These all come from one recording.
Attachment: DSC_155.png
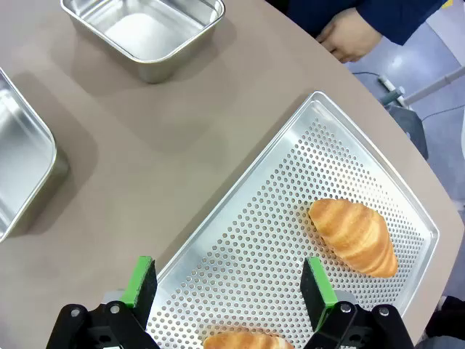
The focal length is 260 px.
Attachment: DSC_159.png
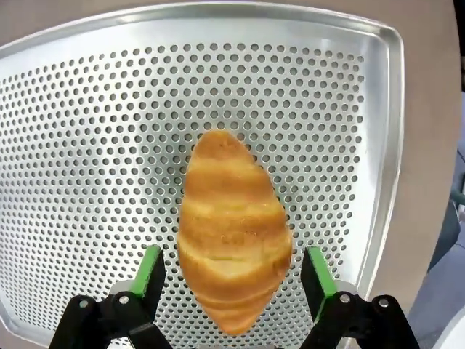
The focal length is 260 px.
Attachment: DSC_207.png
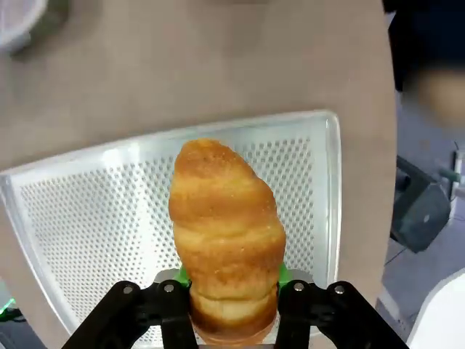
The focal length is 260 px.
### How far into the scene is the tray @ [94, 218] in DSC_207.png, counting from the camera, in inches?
approx. 10 inches

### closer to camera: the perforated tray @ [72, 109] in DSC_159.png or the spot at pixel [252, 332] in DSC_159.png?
the perforated tray @ [72, 109] in DSC_159.png

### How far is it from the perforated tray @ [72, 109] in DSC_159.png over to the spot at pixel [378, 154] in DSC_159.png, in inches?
approx. 8 inches

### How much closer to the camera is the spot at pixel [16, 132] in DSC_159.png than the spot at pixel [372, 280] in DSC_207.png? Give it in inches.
7 inches

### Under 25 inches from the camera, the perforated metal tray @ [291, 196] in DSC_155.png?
yep

